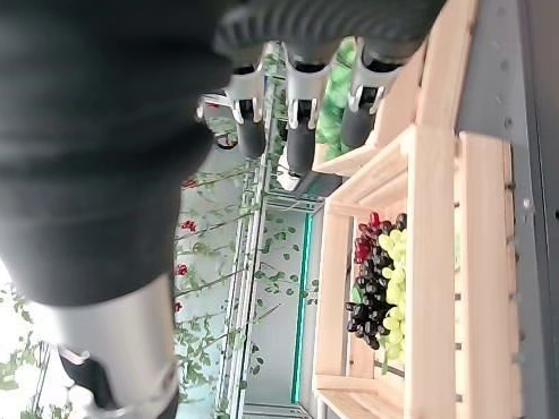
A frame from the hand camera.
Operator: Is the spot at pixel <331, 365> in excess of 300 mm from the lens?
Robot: yep
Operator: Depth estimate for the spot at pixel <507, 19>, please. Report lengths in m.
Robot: 0.423
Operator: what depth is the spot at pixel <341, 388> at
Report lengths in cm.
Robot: 57.2
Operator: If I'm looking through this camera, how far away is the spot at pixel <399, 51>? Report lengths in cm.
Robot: 10.6
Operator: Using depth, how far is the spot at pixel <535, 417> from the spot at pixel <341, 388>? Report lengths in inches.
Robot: 12.5
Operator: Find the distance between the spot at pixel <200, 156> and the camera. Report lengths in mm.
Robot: 65
